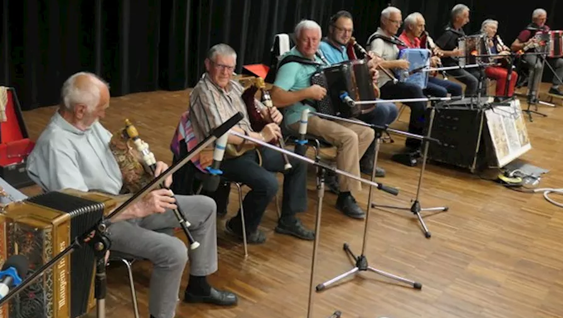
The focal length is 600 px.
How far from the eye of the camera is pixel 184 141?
3.35 m

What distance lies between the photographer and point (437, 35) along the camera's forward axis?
1185cm

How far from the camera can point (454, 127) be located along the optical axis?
527cm

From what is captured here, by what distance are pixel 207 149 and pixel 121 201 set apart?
3.43 feet

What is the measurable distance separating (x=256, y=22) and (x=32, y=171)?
6758 mm

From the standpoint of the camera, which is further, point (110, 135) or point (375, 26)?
point (375, 26)

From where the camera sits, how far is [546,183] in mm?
5278

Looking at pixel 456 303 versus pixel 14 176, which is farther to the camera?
pixel 14 176

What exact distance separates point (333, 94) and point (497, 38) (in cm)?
454

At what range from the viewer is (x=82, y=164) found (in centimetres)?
249

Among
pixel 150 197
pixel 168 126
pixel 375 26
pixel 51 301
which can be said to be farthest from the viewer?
pixel 375 26

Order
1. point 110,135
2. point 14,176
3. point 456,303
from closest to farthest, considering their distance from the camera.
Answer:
point 110,135
point 456,303
point 14,176

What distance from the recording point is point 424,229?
4.12 m

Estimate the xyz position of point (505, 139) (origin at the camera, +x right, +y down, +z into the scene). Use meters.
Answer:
(1.92, -0.18, 5.32)

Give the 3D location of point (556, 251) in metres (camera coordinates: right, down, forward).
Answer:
(1.74, 0.58, 3.98)

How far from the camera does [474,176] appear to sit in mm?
5318

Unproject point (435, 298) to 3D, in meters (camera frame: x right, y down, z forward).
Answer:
(0.81, 0.73, 3.28)

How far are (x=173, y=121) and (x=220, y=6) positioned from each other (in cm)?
257

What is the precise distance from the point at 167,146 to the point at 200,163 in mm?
2022

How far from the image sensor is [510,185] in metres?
5.13

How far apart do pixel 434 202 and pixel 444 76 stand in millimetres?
2824

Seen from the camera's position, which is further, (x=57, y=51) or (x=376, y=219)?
(x=57, y=51)

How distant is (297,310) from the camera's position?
302 cm
